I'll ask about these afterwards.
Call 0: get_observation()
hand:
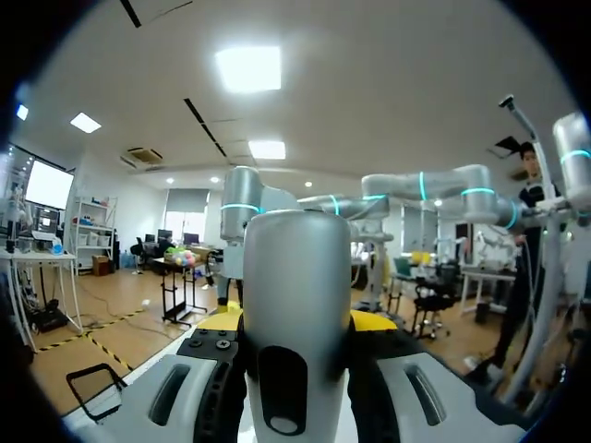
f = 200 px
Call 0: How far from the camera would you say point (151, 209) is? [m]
4.32 m
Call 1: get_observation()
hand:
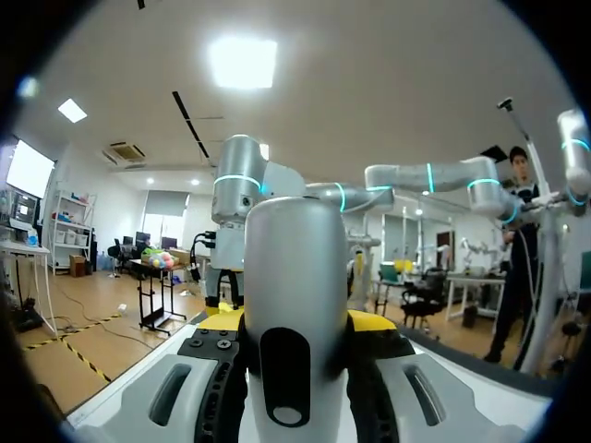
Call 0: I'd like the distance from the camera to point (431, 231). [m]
4.47 m
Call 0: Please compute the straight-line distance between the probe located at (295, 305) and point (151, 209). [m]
5.97 m
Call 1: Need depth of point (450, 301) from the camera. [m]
2.42 m
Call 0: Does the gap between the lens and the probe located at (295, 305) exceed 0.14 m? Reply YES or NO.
NO
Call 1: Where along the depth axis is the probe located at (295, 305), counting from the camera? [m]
0.07 m
